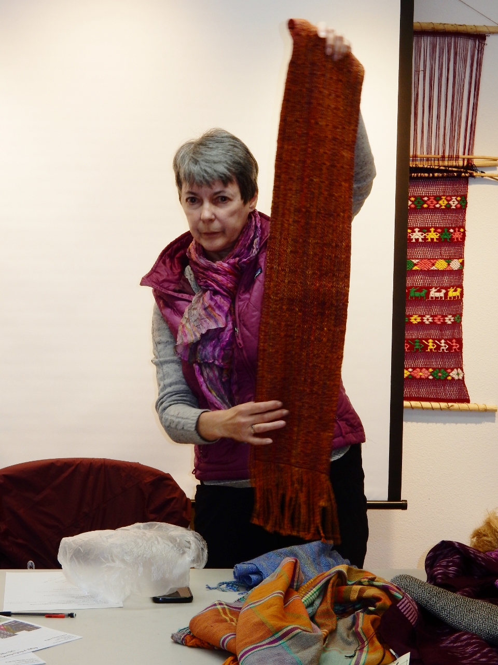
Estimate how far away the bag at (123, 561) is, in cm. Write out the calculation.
Opposite edges: (62, 570), (207, 550)
Physical size ≈ 27.9 cm
Size in the image = √((207 − 62)² + (570 − 550)²) = 146 px
Focal length ≈ 1610 px
Distance from the camera = focal length × physical size ÷ size in the image = 1610 × 27.9 ÷ 146 = 307.7 cm
